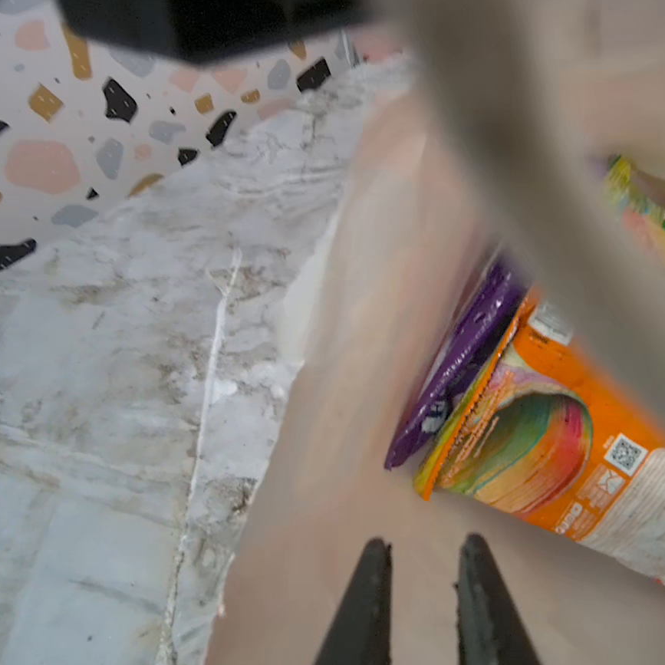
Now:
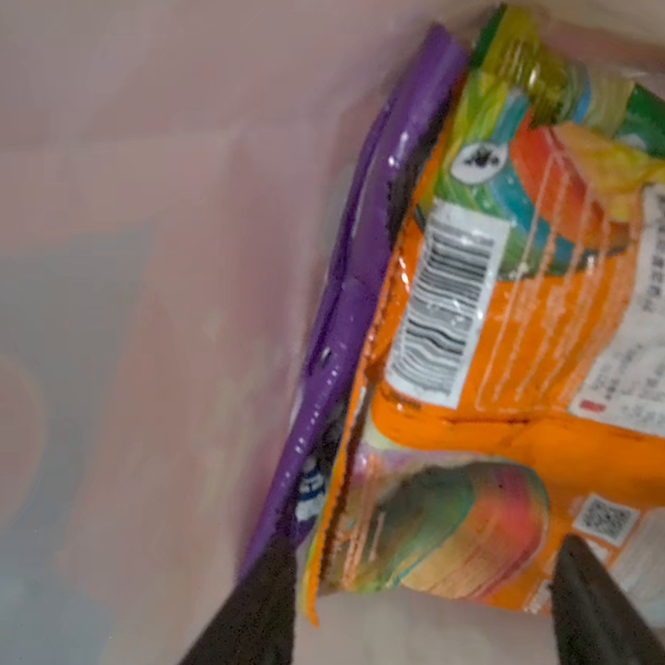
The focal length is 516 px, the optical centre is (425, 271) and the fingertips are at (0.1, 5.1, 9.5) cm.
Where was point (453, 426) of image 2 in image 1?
[561, 359]
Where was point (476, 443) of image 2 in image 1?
[566, 378]
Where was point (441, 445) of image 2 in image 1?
[549, 372]
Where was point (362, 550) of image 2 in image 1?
[473, 447]
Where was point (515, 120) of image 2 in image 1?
[624, 205]
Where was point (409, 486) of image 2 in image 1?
[516, 405]
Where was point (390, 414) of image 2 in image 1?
[528, 344]
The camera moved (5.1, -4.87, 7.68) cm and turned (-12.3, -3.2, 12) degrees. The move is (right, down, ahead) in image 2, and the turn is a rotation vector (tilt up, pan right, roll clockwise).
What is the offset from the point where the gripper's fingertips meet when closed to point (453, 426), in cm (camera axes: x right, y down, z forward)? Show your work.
Match in image 1: (561, 359)
Lens distortion: small
Corrected for the turn = (561, 359) rotated by (12.3, 3.2, -12) degrees = (595, 215)
Disparity in y = 215 - 426 = -211 px
Pixels from centre = 215 - 271 = -56 px
Depth = (focal length * move down - pixels from centre * move ahead) / disparity = (516 * (-4.87) - (-56) * 7.68) / (-211) = (-2512.92 - (-430.08)) / (-211) = -2082.84 / (-211) = 9.9 cm
Right of the camera ≈ 0.5 cm
Down from the camera ≈ 2.8 cm
Offset = (right, down, depth) - fingertips = (0.5, 2.8, 9.9) - (0.1, 5.1, 9.5) = (0.4, -2.3, 0.4) cm
Is that point where the fingertips would close? no
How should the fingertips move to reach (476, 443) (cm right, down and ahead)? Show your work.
Match in image 1: (566, 378)
Lens distortion: small
Corrected for the turn = (566, 378) rotated by (12.3, 3.2, -12) degrees = (603, 233)
Disparity in y = 233 - 443 = -210 px
Pixels from centre = 233 - 271 = -38 px
Depth = (focal length * move down - pixels from centre * move ahead) / disparity = (516 * (-4.87) - (-38) * 7.68) / (-210) = (-2512.92 - (-291.84)) / (-210) = -2221.08 / (-210) = 10.6 cm
Right of the camera ≈ 1.0 cm
Down from the camera ≈ 3.3 cm
Offset = (right, down, depth) - fingertips = (1.0, 3.3, 10.6) - (0.1, 5.1, 9.5) = (0.9, -1.8, 1.1) cm
Is that point where the fingertips would close? no
